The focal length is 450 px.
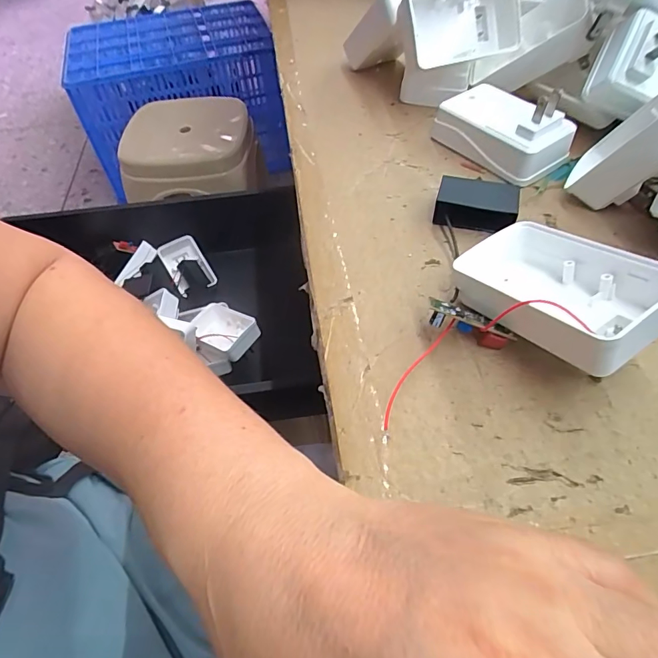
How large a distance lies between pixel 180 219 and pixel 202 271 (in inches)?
3.41

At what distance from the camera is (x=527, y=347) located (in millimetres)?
222

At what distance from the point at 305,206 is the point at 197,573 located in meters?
0.232

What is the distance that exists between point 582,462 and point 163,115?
114.3 centimetres

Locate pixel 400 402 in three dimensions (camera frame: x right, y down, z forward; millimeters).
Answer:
(33, 34, 208)

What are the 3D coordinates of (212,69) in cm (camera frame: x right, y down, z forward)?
(-39.9, -88.9, 153.5)

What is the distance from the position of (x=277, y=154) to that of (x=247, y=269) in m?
1.080

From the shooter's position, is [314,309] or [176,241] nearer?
[314,309]

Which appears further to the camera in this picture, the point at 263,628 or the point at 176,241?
the point at 176,241

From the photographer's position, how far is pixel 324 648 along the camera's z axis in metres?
0.093

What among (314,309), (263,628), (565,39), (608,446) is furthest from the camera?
(565,39)

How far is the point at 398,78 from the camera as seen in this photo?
40.3cm

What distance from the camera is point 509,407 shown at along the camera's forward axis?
206 millimetres

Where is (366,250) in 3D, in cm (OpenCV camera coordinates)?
(2.3, -4.8, 27.2)

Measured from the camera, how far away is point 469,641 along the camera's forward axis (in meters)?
0.084

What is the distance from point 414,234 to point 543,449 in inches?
5.77

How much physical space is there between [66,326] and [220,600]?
136mm

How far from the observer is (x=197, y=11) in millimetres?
1653

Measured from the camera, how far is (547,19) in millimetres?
354

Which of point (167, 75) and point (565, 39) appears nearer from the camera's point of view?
point (565, 39)

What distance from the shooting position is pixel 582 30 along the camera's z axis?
309 millimetres

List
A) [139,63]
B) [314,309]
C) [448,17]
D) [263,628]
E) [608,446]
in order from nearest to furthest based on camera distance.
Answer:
[263,628] < [608,446] < [314,309] < [448,17] < [139,63]

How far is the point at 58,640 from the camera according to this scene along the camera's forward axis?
240 millimetres
